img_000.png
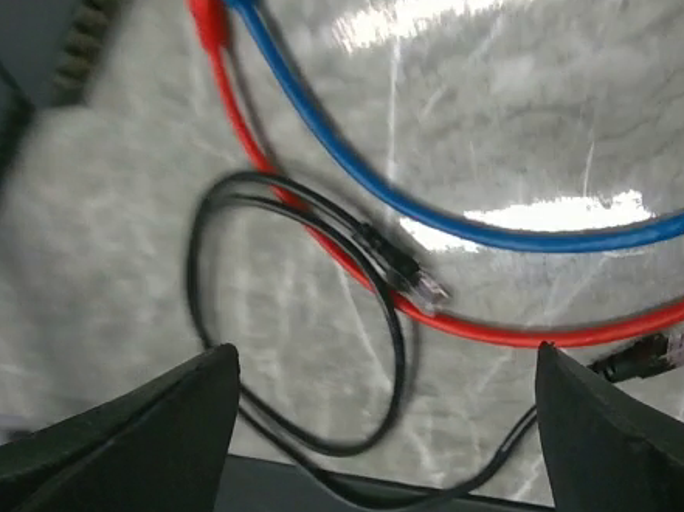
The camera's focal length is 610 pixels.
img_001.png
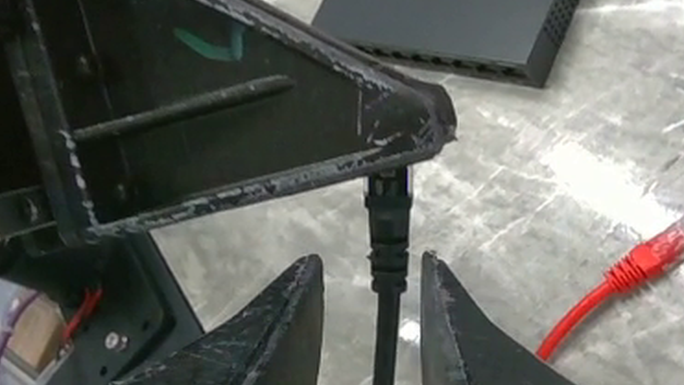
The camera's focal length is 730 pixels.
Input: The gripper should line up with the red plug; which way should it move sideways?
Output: right
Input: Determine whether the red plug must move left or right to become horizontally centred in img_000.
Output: right
